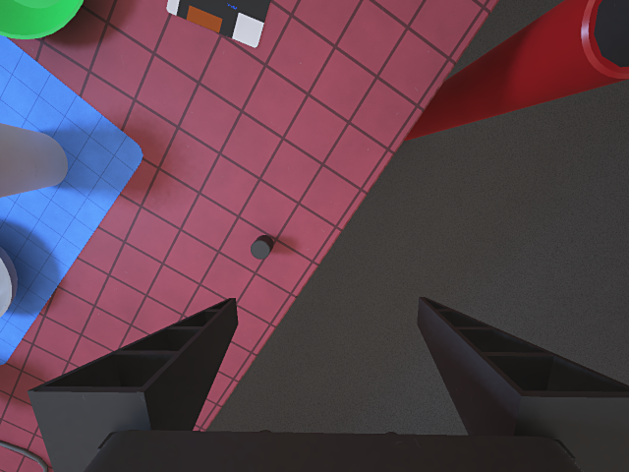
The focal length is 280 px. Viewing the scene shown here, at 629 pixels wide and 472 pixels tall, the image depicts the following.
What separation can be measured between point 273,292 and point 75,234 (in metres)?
0.227

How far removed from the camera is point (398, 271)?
3.209 feet

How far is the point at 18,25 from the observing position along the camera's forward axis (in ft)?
0.786

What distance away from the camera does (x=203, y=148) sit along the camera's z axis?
0.278 metres

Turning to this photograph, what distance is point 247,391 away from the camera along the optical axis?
1.127 metres

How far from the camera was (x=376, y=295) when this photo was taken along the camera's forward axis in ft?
3.292

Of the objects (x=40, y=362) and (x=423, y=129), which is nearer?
(x=40, y=362)

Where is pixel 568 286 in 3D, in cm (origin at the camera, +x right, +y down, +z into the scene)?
(90.0, 17.9, 97.6)

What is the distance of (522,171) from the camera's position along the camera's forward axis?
0.881 metres

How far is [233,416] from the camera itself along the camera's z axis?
3.808ft

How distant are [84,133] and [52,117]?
0.106 ft

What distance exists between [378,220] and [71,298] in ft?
2.627

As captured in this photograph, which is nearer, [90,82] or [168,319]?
[90,82]

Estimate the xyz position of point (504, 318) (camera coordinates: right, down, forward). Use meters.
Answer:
(0.700, 0.302, 1.013)

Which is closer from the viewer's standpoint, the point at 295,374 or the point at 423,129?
the point at 423,129

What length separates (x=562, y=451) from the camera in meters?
0.068

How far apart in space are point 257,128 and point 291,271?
6.06 inches
